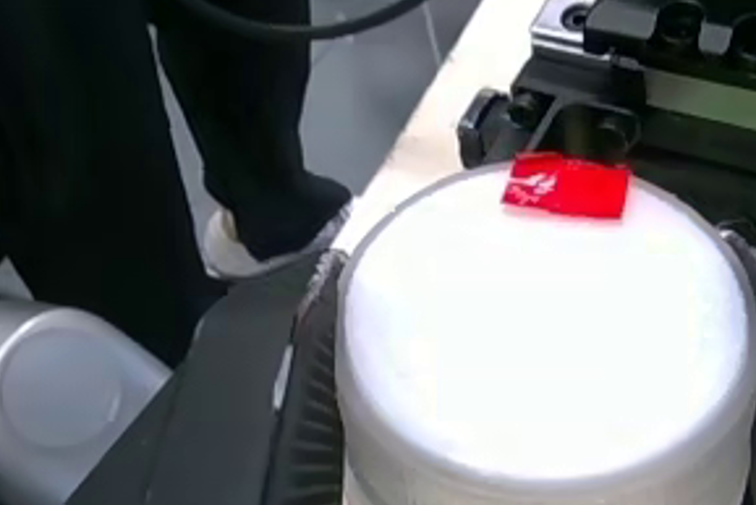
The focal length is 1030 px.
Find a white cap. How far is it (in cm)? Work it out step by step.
Pixel: (550, 375)
Endpoints: (340, 392), (749, 430)
Size in pixels = sqrt((749 - 340)^2 + (430 - 392)^2) = 411 px
Actual size: about 3.4 cm
Depth = focal length * actual size / size in pixels = 1030 * 3.4 / 411 = 8.5 cm
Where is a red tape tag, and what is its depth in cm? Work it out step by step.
Pixel: (550, 184)
Endpoints: (510, 175), (626, 197)
Size in pixels = sqrt((626 - 510)^2 + (197 - 175)^2) = 118 px
Actual size: about 1.1 cm
Depth = focal length * actual size / size in pixels = 1030 * 1.1 / 118 = 9.6 cm
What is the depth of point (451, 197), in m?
0.101
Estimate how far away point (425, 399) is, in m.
0.084
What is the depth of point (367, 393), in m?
0.085
